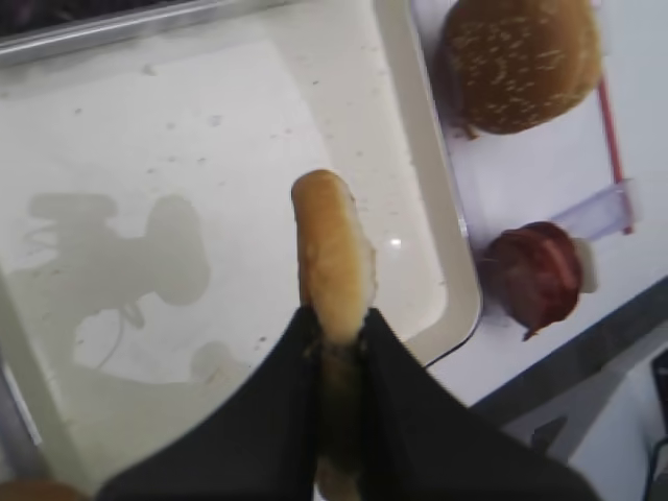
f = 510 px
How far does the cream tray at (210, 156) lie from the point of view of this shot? Around 278 mm.
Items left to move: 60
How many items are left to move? There are 60 items left to move.
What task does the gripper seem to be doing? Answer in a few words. Moving a piece of bread
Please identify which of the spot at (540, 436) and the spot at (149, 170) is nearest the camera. The spot at (149, 170).
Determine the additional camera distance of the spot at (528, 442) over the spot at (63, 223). Around 218 mm.
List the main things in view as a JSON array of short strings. ["cream tray", "long piece of bread", "round brown bun", "dark red and brown item", "black gripper fingers", "crumbs"]
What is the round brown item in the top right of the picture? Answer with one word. Bun
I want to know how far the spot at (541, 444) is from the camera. Around 445 mm.
